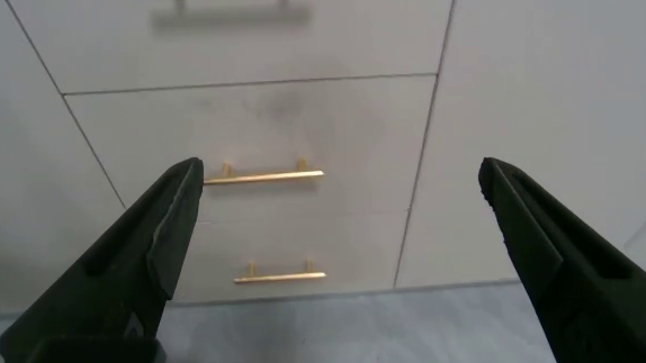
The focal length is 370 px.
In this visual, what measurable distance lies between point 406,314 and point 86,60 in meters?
0.673

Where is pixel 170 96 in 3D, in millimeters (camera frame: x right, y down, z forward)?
(-152, -85, 362)

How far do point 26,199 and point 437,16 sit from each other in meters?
0.519

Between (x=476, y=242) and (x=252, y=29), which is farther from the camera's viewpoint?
(x=476, y=242)

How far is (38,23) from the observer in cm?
30.4

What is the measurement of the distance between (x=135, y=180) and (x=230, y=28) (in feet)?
0.757

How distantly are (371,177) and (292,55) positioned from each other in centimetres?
18.9

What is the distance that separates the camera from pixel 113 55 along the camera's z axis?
0.329m

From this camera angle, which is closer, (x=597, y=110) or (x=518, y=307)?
(x=597, y=110)

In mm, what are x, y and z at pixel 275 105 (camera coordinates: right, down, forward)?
(-50, -80, 380)

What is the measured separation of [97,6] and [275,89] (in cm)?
16.4

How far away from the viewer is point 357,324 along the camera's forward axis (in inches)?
28.45

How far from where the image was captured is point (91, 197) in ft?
1.498

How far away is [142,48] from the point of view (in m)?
0.327

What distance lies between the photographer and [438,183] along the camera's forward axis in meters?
0.483

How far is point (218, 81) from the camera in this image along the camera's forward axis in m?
0.355

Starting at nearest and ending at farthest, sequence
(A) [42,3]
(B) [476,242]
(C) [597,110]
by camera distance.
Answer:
(A) [42,3] < (C) [597,110] < (B) [476,242]

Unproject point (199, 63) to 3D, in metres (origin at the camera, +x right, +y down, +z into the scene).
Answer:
(-0.115, -0.111, 0.340)

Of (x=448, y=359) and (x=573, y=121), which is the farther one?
(x=448, y=359)

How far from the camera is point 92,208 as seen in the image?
47.0cm

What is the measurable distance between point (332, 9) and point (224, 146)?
7.46 inches

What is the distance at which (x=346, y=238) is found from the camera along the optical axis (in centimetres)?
55.1

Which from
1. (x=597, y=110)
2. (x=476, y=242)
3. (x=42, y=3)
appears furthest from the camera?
(x=476, y=242)
